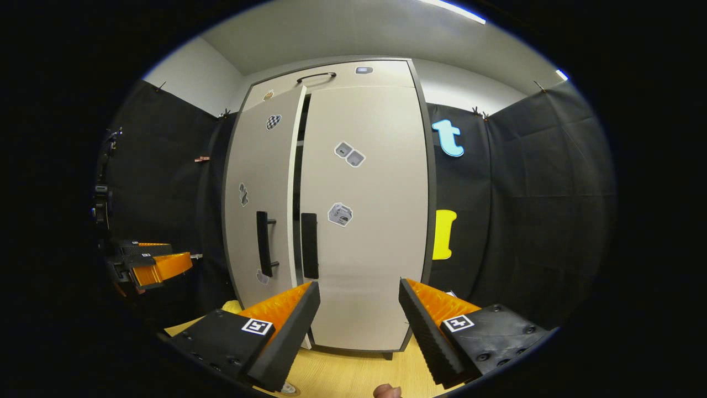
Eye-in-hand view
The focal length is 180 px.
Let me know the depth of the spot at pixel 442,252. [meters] About 0.896 m.
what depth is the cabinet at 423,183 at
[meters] About 0.309 m.
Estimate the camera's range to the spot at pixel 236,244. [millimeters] About 335 mm.
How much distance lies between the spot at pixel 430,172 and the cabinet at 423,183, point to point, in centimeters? About 2.9 cm.
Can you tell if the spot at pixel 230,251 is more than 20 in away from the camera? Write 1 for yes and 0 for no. 0
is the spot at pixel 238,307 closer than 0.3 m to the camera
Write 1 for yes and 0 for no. 0
